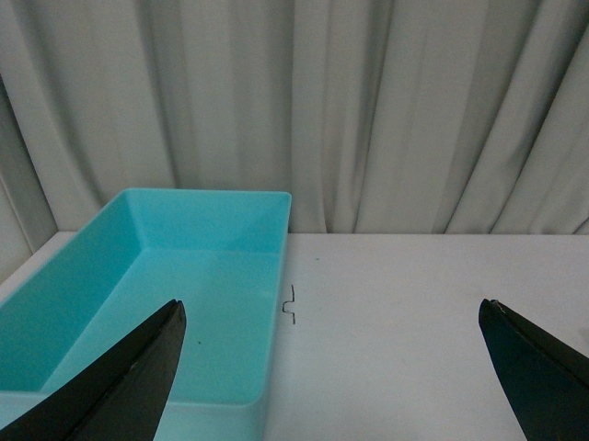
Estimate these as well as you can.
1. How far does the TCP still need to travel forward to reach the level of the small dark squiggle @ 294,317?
26 centimetres
